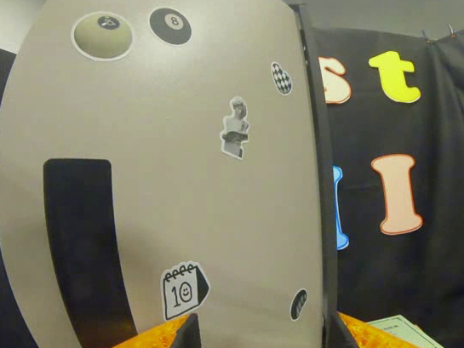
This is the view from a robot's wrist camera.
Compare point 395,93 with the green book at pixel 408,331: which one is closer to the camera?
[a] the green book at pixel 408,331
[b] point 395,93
a
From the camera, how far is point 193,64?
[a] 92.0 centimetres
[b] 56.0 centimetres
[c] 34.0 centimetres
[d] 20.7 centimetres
d
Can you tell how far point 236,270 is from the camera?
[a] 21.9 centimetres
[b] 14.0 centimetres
a
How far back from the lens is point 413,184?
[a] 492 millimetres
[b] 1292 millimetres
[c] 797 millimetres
c
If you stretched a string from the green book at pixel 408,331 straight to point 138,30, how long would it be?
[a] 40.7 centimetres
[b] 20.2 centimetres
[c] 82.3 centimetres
c
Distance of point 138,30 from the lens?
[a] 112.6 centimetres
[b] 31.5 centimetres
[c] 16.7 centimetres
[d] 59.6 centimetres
c
